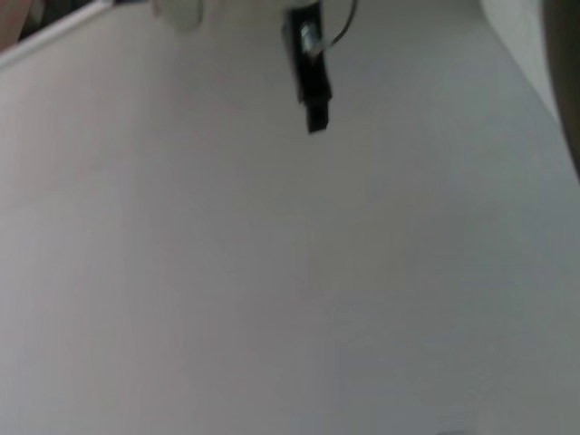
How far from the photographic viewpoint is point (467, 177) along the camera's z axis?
0.469m

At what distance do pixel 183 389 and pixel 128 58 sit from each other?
38.8 centimetres

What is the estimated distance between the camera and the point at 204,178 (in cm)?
55.4

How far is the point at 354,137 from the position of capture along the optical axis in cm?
51.7

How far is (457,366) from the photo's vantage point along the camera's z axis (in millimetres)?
417

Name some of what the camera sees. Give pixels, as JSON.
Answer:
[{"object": "thin wire", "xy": [347, 26]}]

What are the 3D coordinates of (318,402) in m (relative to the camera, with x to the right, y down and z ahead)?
(0.027, 0.145, 0.439)

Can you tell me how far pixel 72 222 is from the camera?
23.13 inches

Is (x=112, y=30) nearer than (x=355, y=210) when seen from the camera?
No

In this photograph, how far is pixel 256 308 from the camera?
0.485m

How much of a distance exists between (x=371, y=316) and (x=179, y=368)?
0.175 m

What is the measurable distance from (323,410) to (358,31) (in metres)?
0.367

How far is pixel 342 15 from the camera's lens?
575 millimetres

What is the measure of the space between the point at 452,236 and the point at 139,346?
11.60 inches

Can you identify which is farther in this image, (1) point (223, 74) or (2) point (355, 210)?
(1) point (223, 74)

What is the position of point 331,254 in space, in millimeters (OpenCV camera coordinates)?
(41, 30, 481)

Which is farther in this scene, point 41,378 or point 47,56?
point 47,56

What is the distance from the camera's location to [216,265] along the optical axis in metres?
0.513
